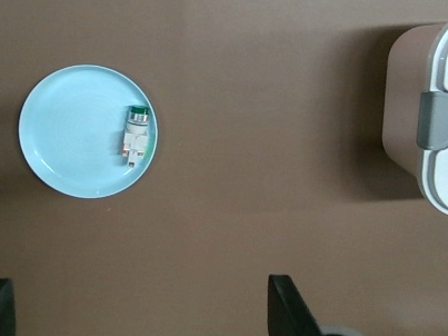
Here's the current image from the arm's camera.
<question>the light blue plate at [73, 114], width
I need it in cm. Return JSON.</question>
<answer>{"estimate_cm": 18.6}</answer>
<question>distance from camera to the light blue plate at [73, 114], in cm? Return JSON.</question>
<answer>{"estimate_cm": 58.7}</answer>
